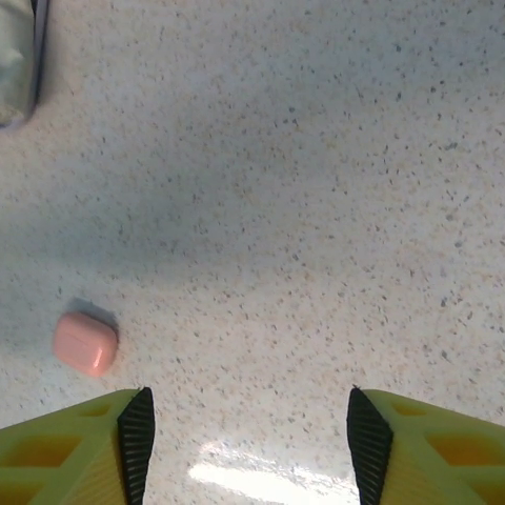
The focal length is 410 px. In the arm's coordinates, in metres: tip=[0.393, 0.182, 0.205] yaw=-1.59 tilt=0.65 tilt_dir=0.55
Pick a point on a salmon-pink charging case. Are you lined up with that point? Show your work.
Salmon-pink charging case: at (84, 342)
Where the gripper would land, going straight down: (359, 328)
Offset right in the image: about -0.215 m
Offset up in the image: about -0.016 m
Image right, in the arm's axes = (cos(yaw), sin(yaw)) = (cos(-1.59), sin(-1.59)) = (-0.019, -1.000)
Image up, in the arm's axes = (-sin(yaw), cos(yaw)) = (1.000, -0.019)
Move = offset right * image right + offset up * image up = -0.215 * (-0.019, -1.000) + (-0.016) * (1.000, -0.019) = (-0.012, 0.215) m
Goal = tip + move = (0.393, 0.182) + (-0.012, 0.215) = (0.381, 0.397) m
Length of the move = sqrt((-0.012)^2 + 0.215^2) = 0.215 m
Lined up (within 0.02 m)? 0.215 >= 0.02, so no
